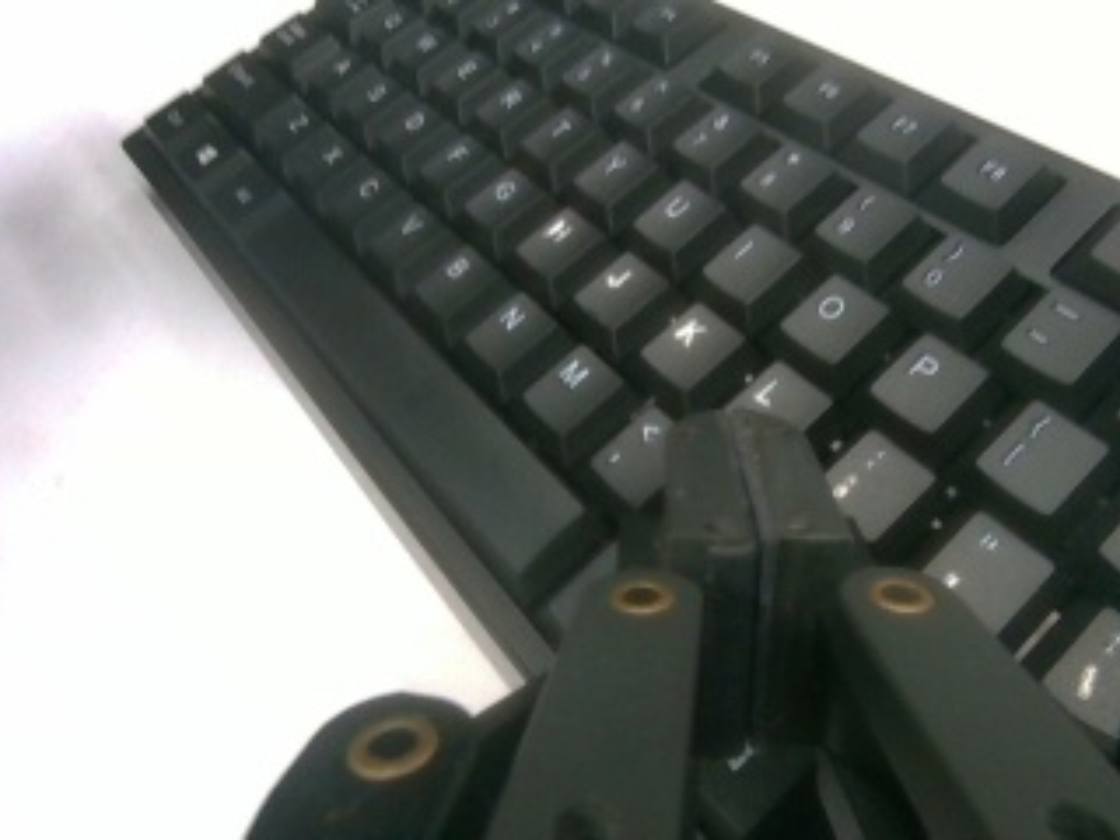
[request] Please work out how wide the space bar at pixel (516, 512) is. Measure in millimetres. Answer in JSON.
[reply] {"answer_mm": 16}
[request] From this vantage point, how far off is the space bar at pixel (516, 512) in millimetres? Answer in JSON.
[reply] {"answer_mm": 121}
